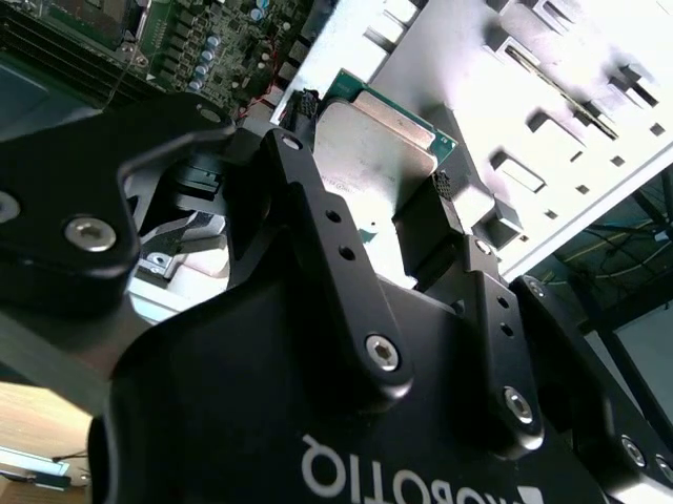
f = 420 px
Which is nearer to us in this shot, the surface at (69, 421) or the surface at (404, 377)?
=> the surface at (404, 377)
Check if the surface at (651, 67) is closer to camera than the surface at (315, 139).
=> no
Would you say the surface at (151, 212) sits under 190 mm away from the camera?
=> yes
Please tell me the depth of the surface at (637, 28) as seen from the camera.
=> 330 mm
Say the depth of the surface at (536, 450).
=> 81 mm
